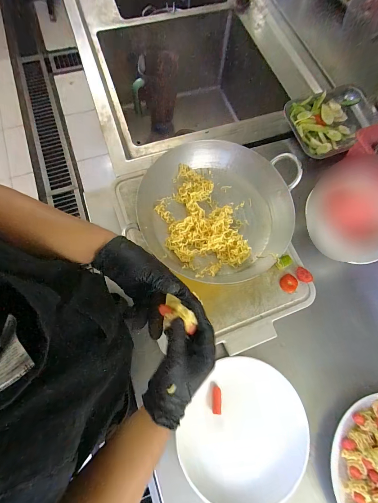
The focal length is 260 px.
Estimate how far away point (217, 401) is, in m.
0.47
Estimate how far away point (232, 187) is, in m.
0.53
